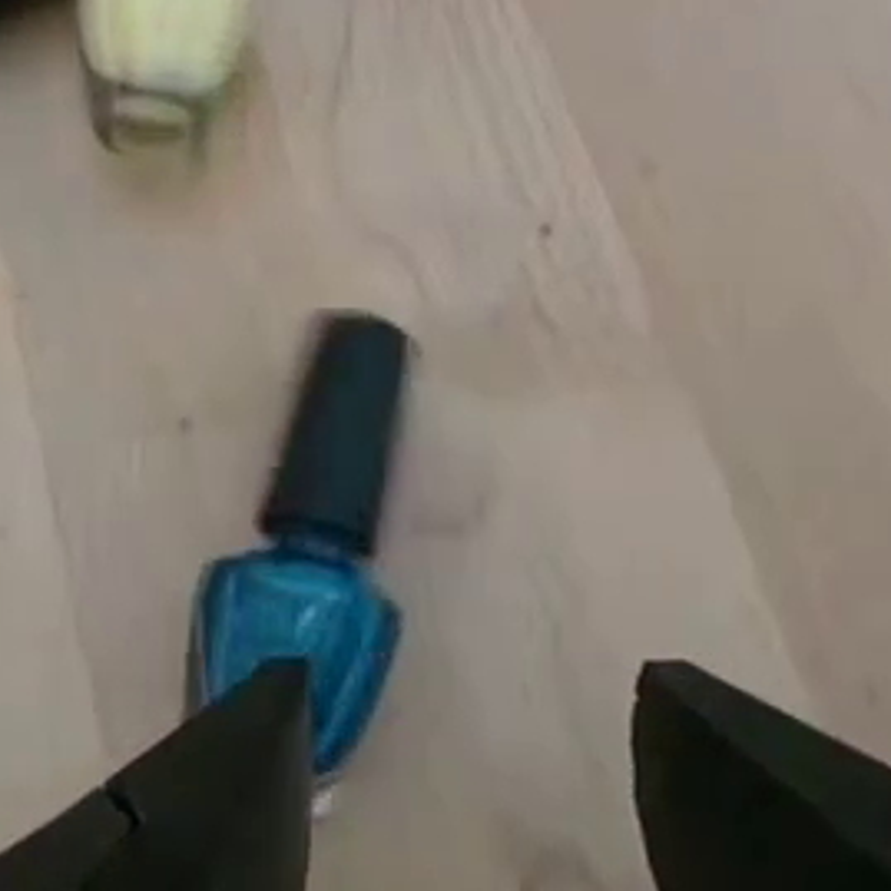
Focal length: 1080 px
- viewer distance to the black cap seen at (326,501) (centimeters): 14.0
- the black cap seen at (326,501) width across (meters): 0.014
